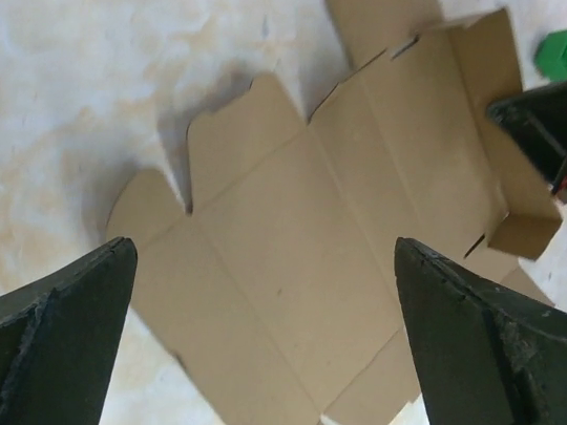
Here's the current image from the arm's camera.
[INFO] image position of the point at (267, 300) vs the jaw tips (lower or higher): Lower
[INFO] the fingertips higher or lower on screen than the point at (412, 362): Higher
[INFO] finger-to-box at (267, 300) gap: 13.1 cm
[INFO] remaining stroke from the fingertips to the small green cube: 24.9 cm
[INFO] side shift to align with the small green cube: Right: 24.7 cm
